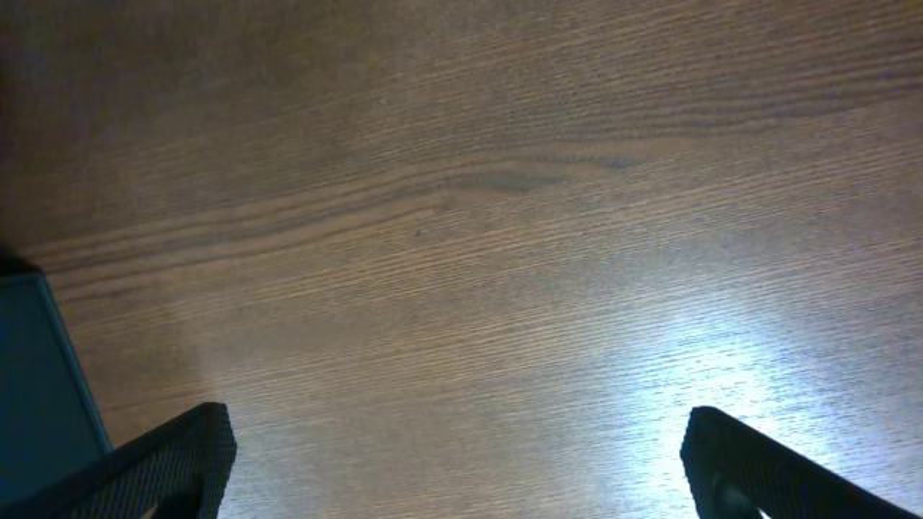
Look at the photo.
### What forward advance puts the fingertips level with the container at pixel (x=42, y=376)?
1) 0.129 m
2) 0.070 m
1) 0.129 m

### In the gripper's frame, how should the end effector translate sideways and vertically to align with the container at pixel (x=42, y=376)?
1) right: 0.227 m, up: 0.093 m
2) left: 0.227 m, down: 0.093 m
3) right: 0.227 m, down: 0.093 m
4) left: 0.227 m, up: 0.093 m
2) left: 0.227 m, down: 0.093 m

